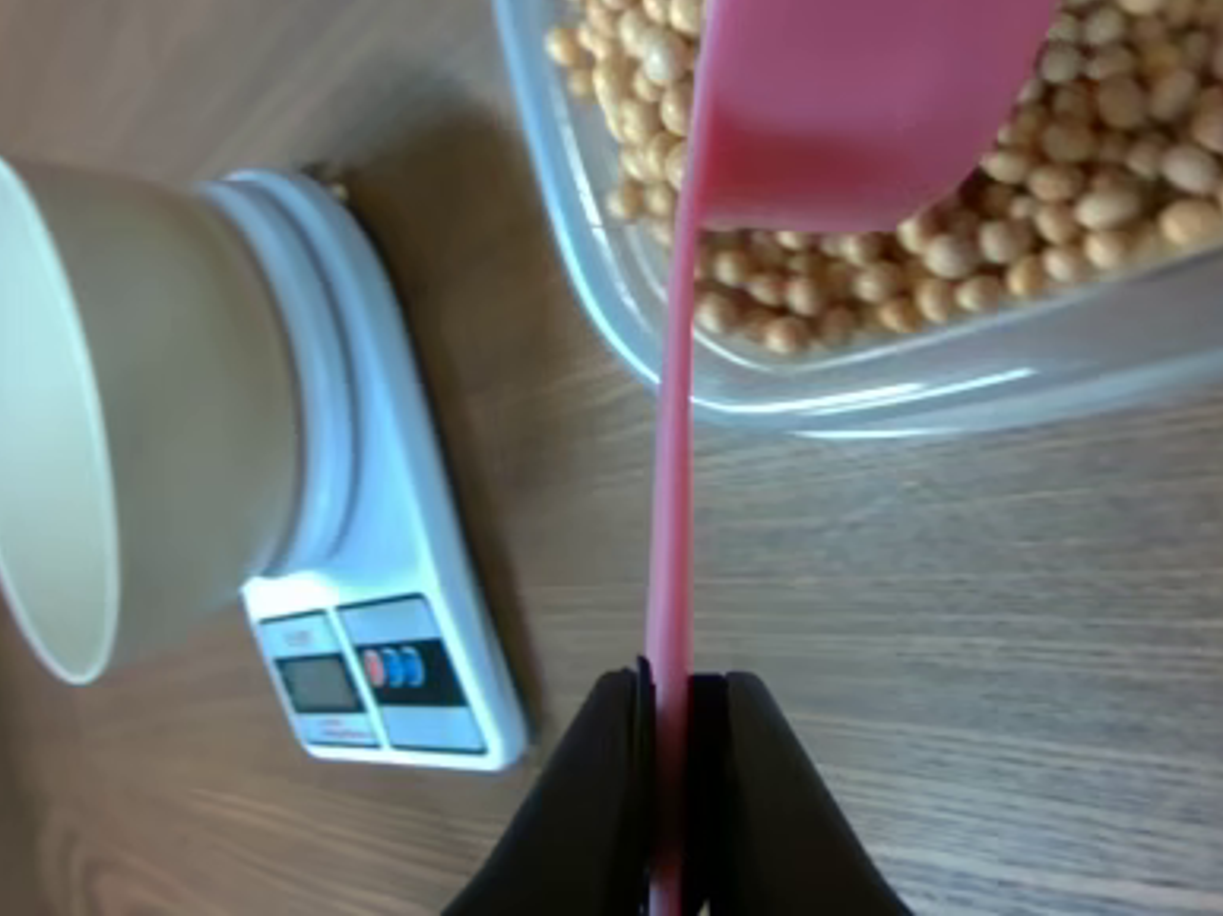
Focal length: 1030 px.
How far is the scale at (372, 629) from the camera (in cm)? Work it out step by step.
Actual size: about 21.0 cm
Opposite edges: (235, 174), (416, 765)
Size in the image = sqrt((416 - 235)^2 + (765 - 174)^2) = 618 px
Distance = focal length * actual size / size in the image = 1030 * 21.0 / 618 = 35.0 cm
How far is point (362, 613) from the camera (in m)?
0.350
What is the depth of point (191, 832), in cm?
58.5
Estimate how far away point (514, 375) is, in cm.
30.6
